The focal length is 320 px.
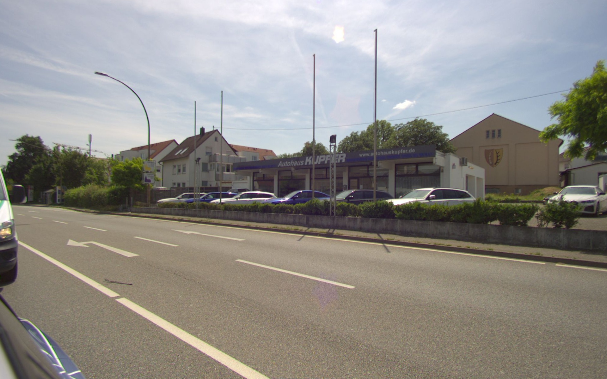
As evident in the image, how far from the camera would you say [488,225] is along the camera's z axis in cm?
832

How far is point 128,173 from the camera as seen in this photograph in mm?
26216

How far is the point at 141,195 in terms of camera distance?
92.6ft

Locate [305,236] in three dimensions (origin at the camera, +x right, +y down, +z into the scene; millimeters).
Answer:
(214, 1571, 10646)

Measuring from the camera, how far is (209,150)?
51.1m

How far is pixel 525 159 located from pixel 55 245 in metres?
54.2

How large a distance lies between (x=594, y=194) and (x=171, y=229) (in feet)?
63.1

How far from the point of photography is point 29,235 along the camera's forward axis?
1209 centimetres

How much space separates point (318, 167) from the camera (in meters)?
26.0

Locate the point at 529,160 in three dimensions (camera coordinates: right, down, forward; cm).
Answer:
(3307, -387, 4529)

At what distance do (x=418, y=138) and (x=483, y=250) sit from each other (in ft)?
135

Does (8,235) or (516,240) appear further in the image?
(516,240)

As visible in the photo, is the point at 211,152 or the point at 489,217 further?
the point at 211,152

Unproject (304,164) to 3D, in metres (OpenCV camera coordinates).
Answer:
(0.51, -1.91, 25.72)

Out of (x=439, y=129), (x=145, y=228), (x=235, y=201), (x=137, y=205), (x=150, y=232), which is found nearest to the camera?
(x=150, y=232)

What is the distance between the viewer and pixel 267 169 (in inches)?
1137

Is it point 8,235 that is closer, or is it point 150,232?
point 8,235

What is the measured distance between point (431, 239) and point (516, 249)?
2028mm

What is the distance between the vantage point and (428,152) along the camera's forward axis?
19506 millimetres

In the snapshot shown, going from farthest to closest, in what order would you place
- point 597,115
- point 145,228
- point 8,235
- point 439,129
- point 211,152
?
point 211,152 → point 439,129 → point 145,228 → point 597,115 → point 8,235

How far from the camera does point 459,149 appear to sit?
166 feet

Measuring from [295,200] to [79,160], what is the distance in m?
51.7

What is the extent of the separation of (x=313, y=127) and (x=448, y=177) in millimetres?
11887
